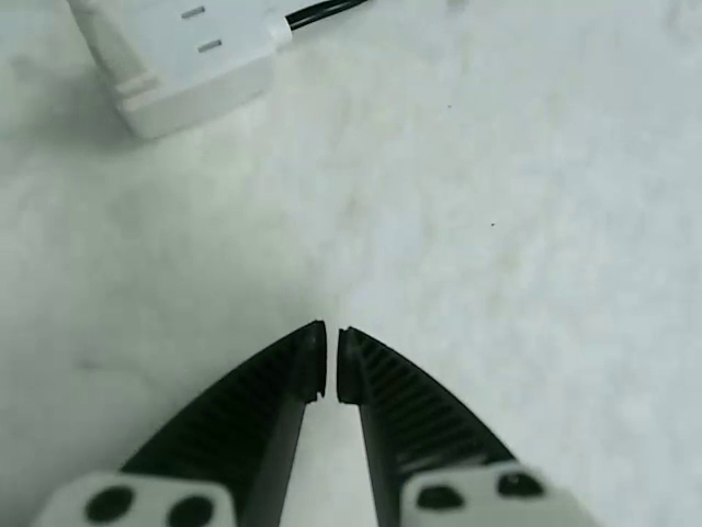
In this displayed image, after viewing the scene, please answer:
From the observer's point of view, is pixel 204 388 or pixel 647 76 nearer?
pixel 204 388

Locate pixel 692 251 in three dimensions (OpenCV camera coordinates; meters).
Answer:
(0.108, -0.001, 0.155)

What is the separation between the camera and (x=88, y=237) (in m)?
0.14

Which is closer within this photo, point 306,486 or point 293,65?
point 306,486

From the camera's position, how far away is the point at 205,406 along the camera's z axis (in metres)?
0.10

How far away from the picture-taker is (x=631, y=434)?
142 mm

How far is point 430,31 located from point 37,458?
17.0 centimetres

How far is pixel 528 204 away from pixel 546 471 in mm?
77

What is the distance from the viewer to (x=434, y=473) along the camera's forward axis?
3.16 inches

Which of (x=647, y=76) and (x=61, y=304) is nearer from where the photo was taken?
(x=61, y=304)

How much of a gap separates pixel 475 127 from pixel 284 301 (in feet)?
0.26

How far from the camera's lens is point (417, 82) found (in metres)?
0.16

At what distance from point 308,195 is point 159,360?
63 mm

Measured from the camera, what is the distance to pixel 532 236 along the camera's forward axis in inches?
5.97

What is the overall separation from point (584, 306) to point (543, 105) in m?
0.07

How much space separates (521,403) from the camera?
142 millimetres

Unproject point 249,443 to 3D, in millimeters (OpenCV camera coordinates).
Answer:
(-17, 33, 89)

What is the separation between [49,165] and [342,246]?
8.9 centimetres

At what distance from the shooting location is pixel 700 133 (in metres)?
0.16

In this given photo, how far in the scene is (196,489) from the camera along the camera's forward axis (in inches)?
2.97

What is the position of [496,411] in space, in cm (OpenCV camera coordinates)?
(4.3, 4.4, 14.1)
